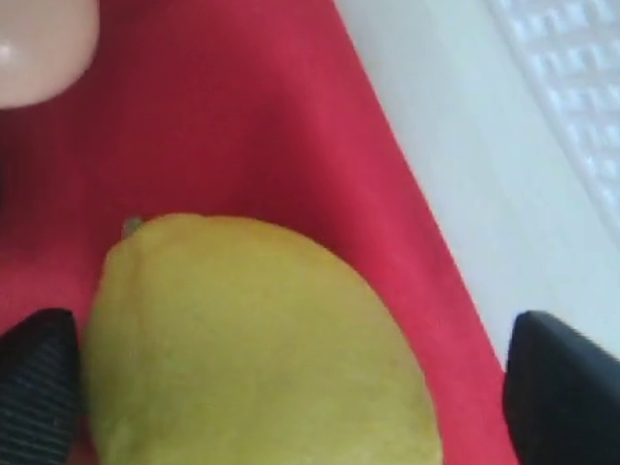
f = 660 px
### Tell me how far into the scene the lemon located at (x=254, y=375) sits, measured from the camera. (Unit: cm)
10 cm

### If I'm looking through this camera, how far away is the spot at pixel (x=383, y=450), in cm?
11 cm

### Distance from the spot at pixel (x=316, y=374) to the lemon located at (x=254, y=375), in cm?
1 cm

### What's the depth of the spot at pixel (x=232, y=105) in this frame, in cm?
14 cm

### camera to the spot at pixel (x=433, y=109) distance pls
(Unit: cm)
15 cm

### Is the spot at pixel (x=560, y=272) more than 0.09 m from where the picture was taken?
yes

